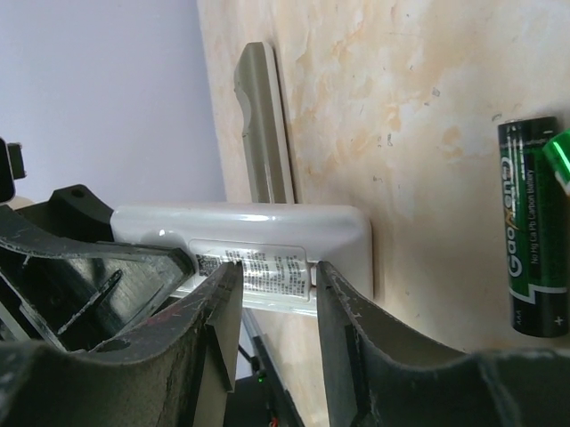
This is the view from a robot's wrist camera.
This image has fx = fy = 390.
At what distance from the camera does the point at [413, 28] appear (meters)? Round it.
0.11 meters.
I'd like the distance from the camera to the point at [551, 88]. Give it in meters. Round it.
The depth is 0.07 meters.
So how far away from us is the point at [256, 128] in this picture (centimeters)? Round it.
Close to 24 centimeters.
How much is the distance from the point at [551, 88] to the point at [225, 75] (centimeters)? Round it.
Just about 42 centimeters.
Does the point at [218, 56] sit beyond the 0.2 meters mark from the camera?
Yes.
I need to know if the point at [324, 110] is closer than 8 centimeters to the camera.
No.
